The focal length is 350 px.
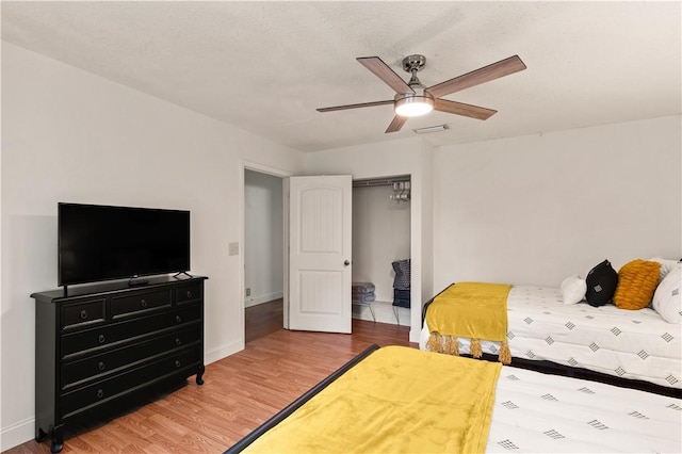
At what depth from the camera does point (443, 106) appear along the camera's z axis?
2.38 metres

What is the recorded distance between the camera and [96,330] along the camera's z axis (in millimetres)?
2318

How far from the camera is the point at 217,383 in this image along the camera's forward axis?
3.10 metres

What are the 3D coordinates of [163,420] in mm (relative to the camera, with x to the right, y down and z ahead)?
(-1278, 1393, 2486)

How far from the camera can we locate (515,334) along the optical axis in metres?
2.93

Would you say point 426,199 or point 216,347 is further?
point 426,199

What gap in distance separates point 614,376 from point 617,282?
0.94 meters

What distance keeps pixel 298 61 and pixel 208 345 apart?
9.28ft

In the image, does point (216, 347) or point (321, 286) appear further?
point (321, 286)

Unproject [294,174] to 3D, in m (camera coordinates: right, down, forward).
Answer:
(-0.66, -0.75, 4.93)

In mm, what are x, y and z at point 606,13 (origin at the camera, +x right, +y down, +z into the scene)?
(1432, -1150, 1859)

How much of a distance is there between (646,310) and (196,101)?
431 cm

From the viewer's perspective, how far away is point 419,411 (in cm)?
138

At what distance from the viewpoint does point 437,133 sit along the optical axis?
4.23 meters

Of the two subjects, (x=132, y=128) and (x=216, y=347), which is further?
(x=216, y=347)

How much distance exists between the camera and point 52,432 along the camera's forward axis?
6.94ft

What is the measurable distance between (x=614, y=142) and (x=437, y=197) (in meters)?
2.04

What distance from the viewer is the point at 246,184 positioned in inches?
243

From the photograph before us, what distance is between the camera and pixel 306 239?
4762mm

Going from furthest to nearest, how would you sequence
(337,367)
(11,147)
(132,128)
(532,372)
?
(337,367) → (132,128) → (11,147) → (532,372)

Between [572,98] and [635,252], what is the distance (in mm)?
1928

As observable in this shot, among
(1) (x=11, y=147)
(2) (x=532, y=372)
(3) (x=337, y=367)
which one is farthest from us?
(3) (x=337, y=367)

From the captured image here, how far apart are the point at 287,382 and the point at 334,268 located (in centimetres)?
179
